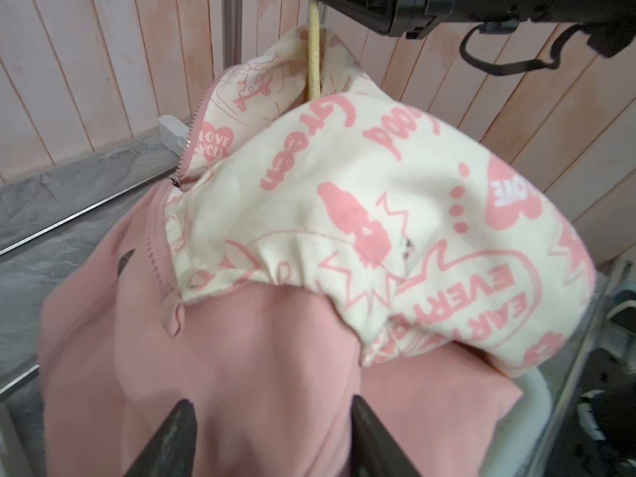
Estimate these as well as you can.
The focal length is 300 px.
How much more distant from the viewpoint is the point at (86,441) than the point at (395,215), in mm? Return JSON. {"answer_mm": 42}
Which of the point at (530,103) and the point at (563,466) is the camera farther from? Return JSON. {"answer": "point at (530,103)"}
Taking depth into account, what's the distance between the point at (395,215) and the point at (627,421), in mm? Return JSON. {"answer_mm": 413}
